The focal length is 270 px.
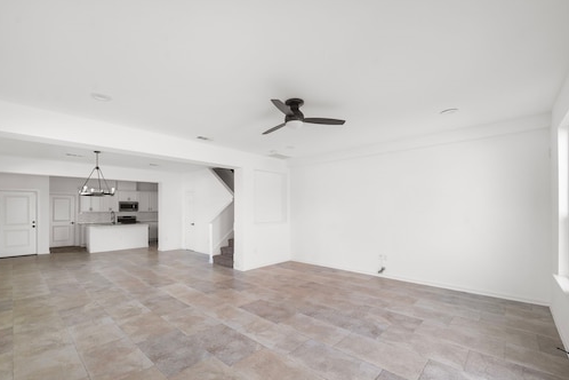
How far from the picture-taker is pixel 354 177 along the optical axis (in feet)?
20.1

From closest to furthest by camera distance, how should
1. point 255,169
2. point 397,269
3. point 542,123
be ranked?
point 542,123, point 397,269, point 255,169

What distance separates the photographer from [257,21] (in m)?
1.96

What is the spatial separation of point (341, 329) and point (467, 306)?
2.13m

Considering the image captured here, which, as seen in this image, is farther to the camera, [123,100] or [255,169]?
[255,169]

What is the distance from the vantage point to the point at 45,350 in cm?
267

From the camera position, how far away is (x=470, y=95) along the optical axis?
3326mm

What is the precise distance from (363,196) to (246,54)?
4.35m

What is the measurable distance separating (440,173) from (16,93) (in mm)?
6185

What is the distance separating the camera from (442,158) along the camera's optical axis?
498 centimetres

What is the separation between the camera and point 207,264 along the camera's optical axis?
22.7 ft

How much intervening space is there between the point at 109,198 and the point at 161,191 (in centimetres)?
293

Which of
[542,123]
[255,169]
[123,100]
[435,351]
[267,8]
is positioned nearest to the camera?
[267,8]

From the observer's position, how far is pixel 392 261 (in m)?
5.49

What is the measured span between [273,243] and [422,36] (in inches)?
223

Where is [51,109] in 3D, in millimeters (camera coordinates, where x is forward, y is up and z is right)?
(3535, 1038, -3039)

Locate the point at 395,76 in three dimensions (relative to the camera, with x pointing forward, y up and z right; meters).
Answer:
(2.79, 1.11, 1.10)

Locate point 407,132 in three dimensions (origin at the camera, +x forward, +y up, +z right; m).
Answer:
(4.85, 0.98, 2.13)

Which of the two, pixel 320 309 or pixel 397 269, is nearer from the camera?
pixel 320 309

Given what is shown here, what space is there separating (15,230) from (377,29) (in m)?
11.1

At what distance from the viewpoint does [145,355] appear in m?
2.59

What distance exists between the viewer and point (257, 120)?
4123 mm

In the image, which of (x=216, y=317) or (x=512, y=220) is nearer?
(x=216, y=317)
